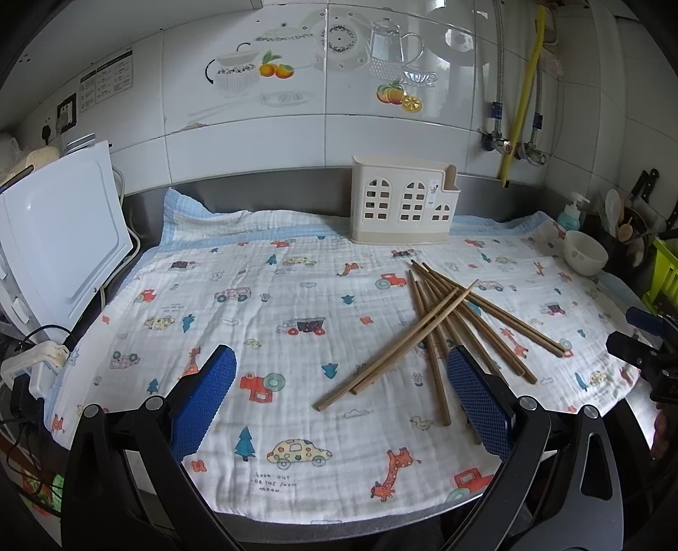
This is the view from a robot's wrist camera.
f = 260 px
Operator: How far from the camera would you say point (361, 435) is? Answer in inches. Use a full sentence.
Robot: Relative to the camera, point (361, 435) sits at a depth of 7 inches.
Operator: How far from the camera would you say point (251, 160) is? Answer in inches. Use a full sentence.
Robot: Relative to the camera, point (251, 160) sits at a depth of 18 inches.
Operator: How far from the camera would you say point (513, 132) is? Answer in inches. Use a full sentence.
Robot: Relative to the camera, point (513, 132) sits at a depth of 18 inches.
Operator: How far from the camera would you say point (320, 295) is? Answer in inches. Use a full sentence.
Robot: Relative to the camera, point (320, 295) sits at a depth of 13 inches.
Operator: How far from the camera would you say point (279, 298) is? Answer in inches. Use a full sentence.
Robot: Relative to the camera, point (279, 298) sits at a depth of 13 inches.
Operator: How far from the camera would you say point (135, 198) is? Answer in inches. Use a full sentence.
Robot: Relative to the camera, point (135, 198) sits at a depth of 17 inches.
